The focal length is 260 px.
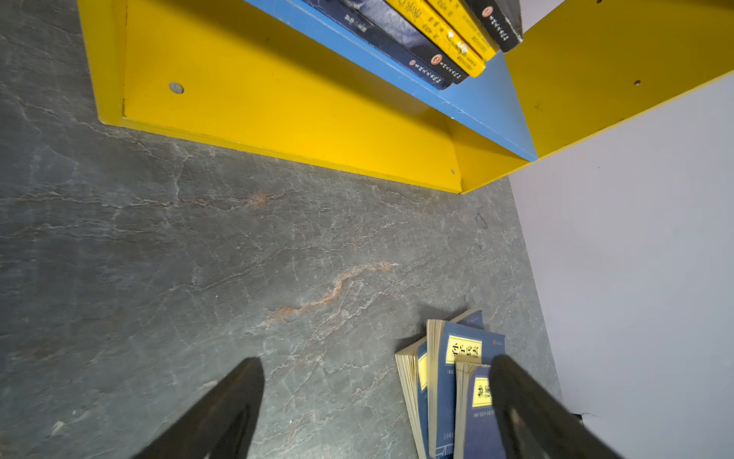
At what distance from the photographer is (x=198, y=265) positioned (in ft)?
0.65

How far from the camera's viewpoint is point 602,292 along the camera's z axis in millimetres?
592

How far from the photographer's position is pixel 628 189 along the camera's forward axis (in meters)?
0.59

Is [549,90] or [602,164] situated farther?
[602,164]

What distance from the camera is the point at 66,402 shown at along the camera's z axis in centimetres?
14.2

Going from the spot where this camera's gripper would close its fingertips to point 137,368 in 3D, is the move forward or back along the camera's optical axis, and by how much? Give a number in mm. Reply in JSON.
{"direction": "forward", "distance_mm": 69}

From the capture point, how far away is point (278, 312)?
0.23m

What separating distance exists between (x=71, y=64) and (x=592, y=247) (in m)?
0.87

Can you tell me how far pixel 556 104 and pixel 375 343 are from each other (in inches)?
16.73

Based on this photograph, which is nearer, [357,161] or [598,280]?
[357,161]

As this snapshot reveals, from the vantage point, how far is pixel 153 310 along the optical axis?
0.574ft

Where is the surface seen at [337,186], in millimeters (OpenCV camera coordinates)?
(-41, -45, 312)

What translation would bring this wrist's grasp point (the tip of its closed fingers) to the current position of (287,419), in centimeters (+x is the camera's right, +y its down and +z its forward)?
(-6.8, 9.6, 11.6)

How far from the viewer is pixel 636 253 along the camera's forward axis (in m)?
0.56

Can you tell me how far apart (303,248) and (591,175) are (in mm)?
736

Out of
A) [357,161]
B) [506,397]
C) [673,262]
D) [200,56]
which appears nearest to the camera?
[506,397]

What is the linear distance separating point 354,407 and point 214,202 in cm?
21.9

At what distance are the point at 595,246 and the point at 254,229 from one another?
743mm

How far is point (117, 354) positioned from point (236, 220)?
0.361ft

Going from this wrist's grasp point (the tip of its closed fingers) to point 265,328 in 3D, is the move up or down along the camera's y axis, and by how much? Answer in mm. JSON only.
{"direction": "down", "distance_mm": 30}

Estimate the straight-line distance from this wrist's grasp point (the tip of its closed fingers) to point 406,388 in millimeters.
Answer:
232

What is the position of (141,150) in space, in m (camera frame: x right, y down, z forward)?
(-0.174, -0.053, 0.195)

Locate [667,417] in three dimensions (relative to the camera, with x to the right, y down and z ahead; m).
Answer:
(0.579, 0.351, 0.504)

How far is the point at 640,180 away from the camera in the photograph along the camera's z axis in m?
0.58

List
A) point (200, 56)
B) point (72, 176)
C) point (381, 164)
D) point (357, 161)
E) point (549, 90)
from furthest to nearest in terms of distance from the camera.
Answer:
point (549, 90), point (381, 164), point (357, 161), point (200, 56), point (72, 176)

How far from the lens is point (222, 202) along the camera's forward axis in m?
0.22
